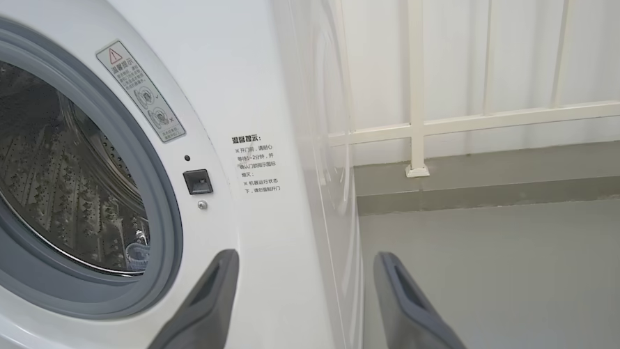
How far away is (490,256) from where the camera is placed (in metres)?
0.817

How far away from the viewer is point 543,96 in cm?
96.0

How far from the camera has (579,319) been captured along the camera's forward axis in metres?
0.607

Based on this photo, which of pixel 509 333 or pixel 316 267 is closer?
pixel 316 267

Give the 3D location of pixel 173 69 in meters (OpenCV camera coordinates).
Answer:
(-0.091, -0.070, 0.228)

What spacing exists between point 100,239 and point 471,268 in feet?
2.584

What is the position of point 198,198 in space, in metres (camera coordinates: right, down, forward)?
(-0.096, 0.022, 0.290)

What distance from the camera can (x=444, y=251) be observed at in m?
0.857

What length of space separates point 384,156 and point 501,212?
14.71 inches

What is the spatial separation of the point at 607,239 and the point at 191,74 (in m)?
0.990

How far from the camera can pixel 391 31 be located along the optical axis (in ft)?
3.092

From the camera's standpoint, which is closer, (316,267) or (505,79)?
(316,267)

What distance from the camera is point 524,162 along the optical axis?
106.0cm

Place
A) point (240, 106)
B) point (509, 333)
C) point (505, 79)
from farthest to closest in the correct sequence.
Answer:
point (505, 79)
point (509, 333)
point (240, 106)

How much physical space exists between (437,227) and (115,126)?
0.882 metres

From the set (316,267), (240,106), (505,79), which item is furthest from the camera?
(505,79)

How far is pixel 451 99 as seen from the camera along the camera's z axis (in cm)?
100.0

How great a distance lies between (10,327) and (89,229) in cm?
21.4

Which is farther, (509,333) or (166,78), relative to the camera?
(509,333)

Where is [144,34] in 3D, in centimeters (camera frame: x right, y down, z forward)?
(-10.7, -9.1, 22.2)

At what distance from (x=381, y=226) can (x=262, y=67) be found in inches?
33.84

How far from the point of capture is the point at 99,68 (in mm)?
254

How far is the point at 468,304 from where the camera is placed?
68.6 cm
